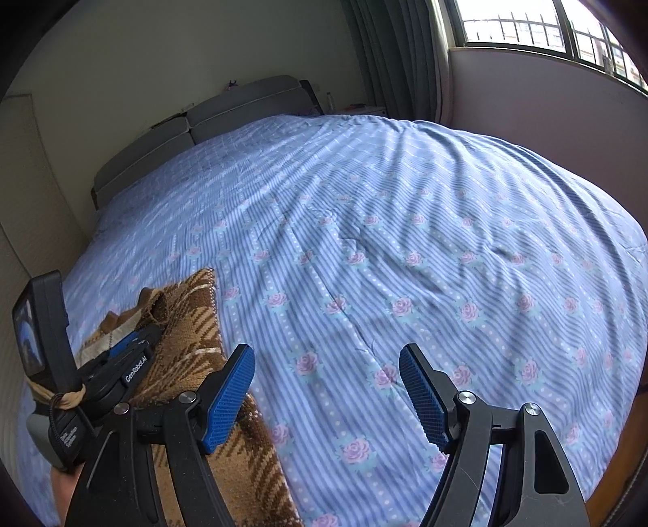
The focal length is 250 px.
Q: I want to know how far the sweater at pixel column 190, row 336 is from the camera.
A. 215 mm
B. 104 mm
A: A.
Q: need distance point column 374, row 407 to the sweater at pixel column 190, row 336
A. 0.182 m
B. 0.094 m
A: A.
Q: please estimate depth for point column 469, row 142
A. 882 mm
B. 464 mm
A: B.
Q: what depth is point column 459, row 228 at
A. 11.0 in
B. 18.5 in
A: A.
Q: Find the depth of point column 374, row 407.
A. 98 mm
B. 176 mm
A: B.
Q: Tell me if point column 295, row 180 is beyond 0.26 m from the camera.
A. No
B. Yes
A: B.
